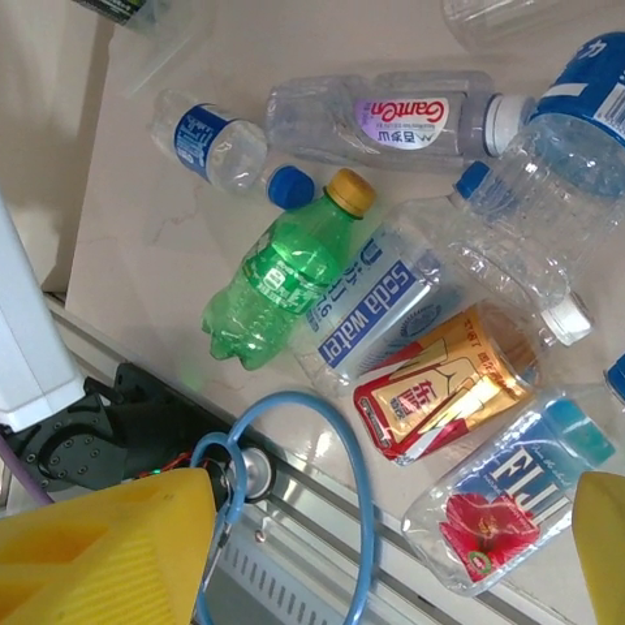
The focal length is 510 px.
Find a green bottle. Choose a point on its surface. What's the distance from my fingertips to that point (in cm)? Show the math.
Where the fingertips would meet: pixel (394, 495), depth ≈ 9.4 cm
Green bottle: pixel (279, 274), depth ≈ 32.7 cm
Ahead = object depth - fingertip depth = 32.7 - 9.4 = 23.3 cm
Right of the fingertips ≈ -7.0 cm
Down from the fingertips ≈ -5.8 cm
Straight-line distance = √(ahead² + right² + down²) = √(23.3² + (-7.0)² + (-5.8)²) = 25.0 cm
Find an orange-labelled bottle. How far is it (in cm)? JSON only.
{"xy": [448, 378], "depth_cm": 26.0}
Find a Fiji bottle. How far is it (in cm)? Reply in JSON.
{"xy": [533, 488], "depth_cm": 24.1}
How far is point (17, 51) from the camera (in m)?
0.545
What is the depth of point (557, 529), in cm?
24.0
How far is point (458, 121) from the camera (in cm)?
26.7
